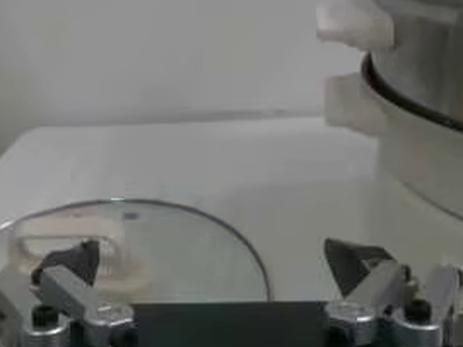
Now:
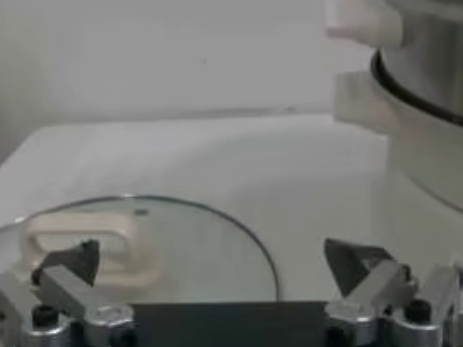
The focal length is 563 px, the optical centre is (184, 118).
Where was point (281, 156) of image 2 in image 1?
[271, 159]
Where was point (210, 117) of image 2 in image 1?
[200, 120]
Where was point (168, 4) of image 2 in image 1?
[158, 6]
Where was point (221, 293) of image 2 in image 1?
[211, 297]
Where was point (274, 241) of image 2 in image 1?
[264, 245]
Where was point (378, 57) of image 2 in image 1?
[369, 60]
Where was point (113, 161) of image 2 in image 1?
[102, 164]
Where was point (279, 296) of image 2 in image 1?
[271, 298]
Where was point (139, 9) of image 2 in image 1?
[128, 11]
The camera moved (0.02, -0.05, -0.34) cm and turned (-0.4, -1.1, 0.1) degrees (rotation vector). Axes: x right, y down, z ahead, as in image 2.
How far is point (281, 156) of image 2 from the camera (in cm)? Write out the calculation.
Same point in image 1: (271, 159)
Lens distortion: small
Without the rotation = (271, 159) rotated by (0.4, 1.1, -0.1) degrees = (282, 155)
Disparity in x = 282 - 281 = 1 px, too small to triangulate
Depth ≈ 60.4 cm
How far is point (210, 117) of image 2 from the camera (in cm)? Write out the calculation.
Same point in image 1: (200, 120)
Lens distortion: small
Without the rotation = (200, 120) rotated by (0.4, 1.1, -0.1) degrees = (211, 116)
Disparity in x = 211 - 210 = 1 px, too small to triangulate
Depth ≈ 72.9 cm
